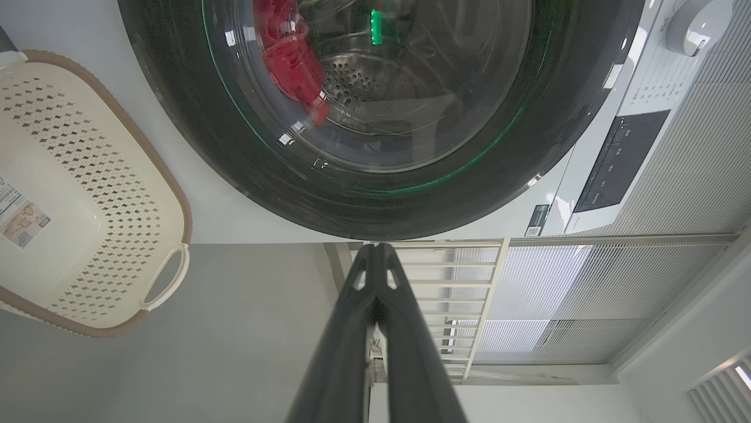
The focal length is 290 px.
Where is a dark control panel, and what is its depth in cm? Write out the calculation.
Location: (619, 161)
Edges: (593, 209), (643, 113)
Span in the image = sqrt((643 - 593)^2 + (209 - 113)^2) = 108 px
Real span: about 15.1 cm
Distance = focal length * real span / span in the image = 290 * 15.1 / 108 = 40.5 cm
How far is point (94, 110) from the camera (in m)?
0.339
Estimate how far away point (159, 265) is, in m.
0.422
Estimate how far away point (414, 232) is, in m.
0.409
